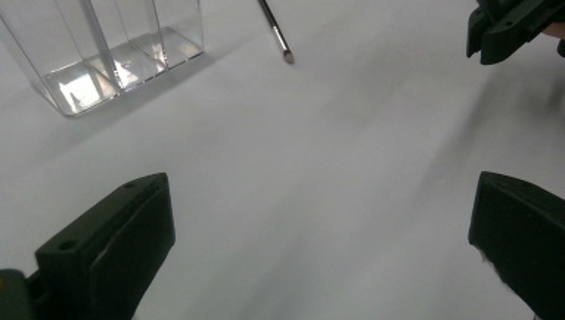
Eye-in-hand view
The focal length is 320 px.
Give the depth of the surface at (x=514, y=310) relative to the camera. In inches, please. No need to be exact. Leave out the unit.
7
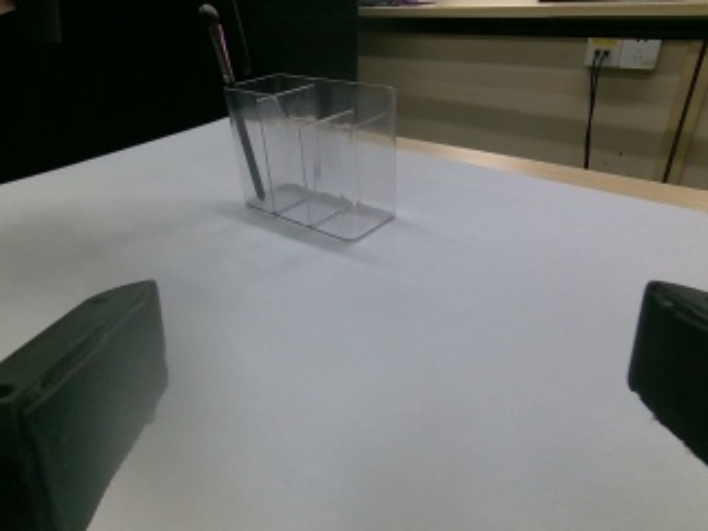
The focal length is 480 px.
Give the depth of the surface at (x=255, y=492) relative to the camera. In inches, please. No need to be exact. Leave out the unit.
7
